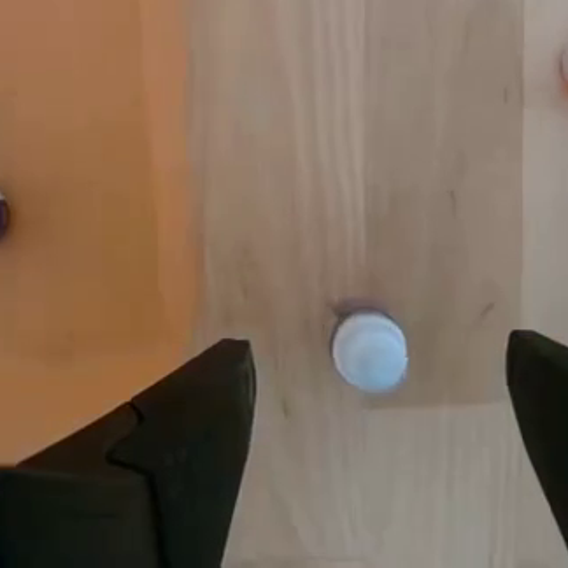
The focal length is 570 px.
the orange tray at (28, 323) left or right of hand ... Left
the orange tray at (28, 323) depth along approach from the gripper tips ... 4 centimeters
